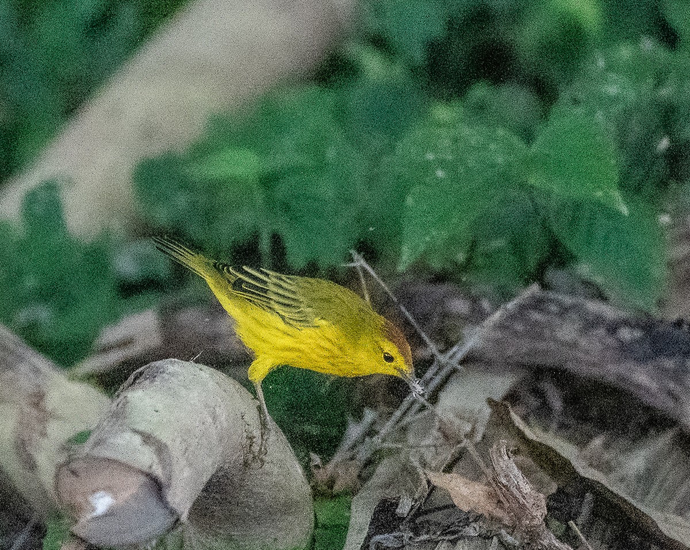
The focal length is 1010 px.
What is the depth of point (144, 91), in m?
0.50
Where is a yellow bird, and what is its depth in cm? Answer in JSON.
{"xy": [300, 321], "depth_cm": 40.6}
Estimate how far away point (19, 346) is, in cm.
45.0
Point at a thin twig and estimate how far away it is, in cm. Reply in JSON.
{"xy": [432, 373], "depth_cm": 46.3}
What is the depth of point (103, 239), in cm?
47.3
